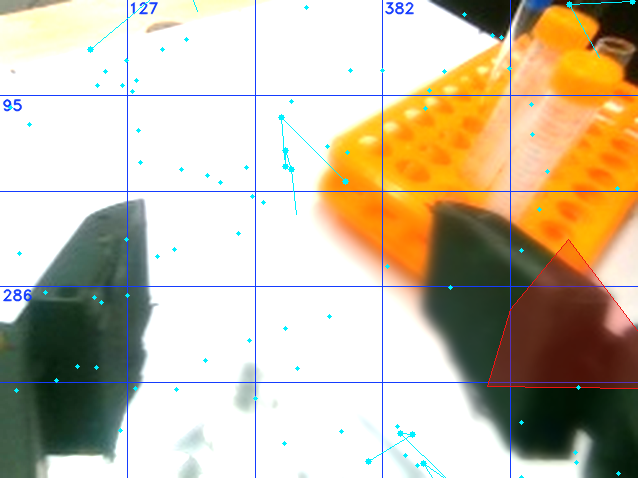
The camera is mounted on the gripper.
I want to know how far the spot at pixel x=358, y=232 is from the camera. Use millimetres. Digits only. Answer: 311
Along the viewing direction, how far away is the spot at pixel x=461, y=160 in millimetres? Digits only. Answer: 297
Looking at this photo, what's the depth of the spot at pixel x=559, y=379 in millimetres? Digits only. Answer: 77
